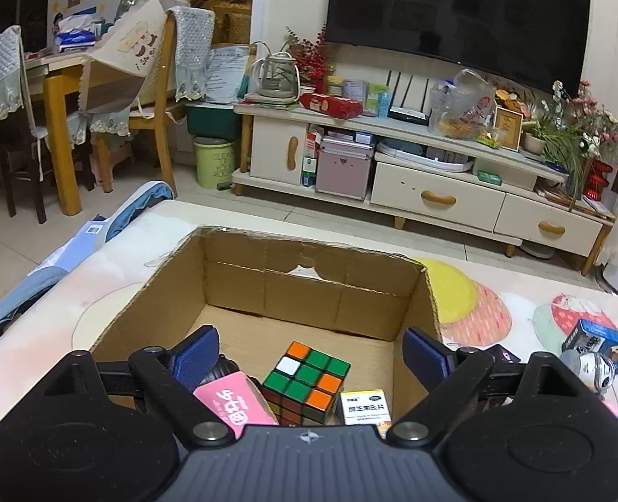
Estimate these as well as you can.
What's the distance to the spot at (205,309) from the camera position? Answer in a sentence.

In this image, the depth of the spot at (205,309) is roughly 34.8 centimetres.

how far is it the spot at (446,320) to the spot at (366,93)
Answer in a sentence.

The vector from the spot at (446,320) to the spot at (366,93) has a length of 119.4 centimetres.

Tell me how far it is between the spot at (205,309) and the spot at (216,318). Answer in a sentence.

Between the spot at (205,309) and the spot at (216,318), the distance is 1.8 centimetres.

